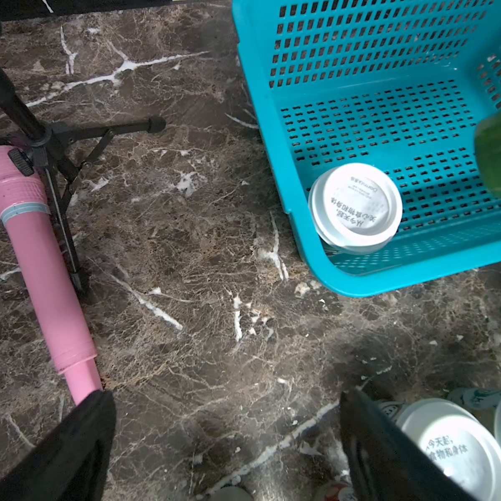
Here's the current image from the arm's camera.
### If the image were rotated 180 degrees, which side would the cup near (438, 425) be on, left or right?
left

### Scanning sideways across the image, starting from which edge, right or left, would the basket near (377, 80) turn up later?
left

